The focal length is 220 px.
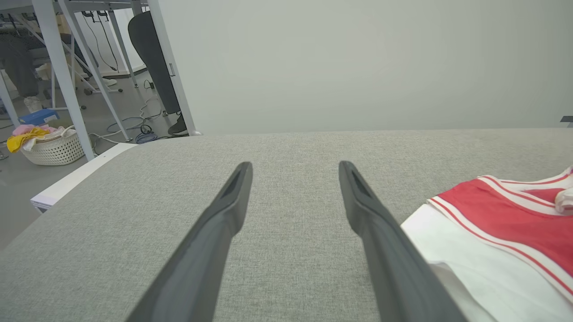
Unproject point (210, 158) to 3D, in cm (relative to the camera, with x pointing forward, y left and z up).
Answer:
(35.1, 12.2, -0.7)

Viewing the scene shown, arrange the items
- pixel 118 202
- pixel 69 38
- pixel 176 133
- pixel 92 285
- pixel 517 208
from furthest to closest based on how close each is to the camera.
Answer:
pixel 69 38 → pixel 176 133 → pixel 118 202 → pixel 517 208 → pixel 92 285

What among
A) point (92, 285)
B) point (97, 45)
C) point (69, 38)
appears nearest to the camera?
point (92, 285)

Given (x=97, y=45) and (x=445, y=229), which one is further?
(x=97, y=45)

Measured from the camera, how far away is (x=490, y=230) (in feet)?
0.65

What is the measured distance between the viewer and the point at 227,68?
23.19 inches

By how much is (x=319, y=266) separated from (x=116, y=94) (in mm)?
2573

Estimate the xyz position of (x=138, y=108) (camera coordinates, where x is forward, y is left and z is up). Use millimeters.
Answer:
(1678, 1152, 352)

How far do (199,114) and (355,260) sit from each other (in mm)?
629

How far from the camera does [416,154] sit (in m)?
0.33

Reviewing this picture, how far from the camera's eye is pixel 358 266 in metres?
0.19

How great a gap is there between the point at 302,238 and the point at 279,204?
0.05 metres

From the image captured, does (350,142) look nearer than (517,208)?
No

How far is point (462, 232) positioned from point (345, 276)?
11.9 centimetres

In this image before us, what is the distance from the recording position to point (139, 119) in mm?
1475

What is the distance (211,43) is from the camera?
0.56 metres

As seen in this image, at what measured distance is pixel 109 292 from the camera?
18.3 cm

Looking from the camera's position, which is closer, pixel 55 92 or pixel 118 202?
pixel 118 202

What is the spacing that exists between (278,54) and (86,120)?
174.0cm

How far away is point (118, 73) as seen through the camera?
2.22 m

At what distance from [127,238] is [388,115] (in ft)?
2.14

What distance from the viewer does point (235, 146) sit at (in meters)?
0.38

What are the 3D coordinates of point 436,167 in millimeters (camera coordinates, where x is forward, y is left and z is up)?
(292, -205, -19)
